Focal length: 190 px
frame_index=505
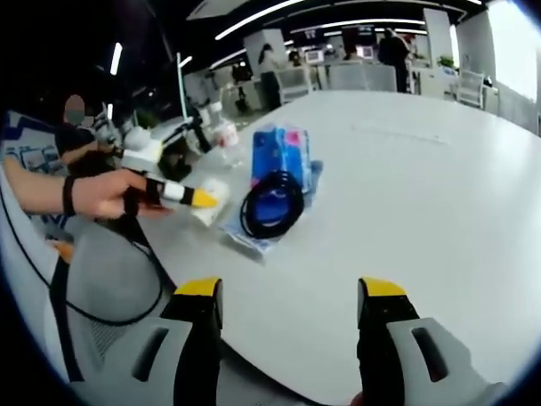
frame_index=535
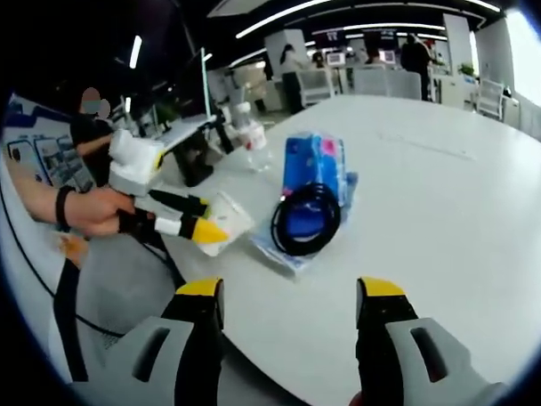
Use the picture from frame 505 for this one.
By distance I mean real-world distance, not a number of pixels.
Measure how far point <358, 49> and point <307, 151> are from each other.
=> 3359 mm.
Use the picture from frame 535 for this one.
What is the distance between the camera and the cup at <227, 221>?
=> 252 mm.
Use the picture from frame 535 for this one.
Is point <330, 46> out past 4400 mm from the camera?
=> No.
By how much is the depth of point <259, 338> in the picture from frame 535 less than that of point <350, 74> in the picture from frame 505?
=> 691 mm.
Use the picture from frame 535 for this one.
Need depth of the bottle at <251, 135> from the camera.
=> 417 mm.
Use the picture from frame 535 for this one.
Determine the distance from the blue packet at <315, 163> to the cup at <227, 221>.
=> 169 mm.
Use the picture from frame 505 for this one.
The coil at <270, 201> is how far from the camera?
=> 309 mm.
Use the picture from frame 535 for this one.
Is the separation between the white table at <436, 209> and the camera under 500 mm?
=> Yes.
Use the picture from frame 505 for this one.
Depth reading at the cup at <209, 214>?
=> 317 mm.
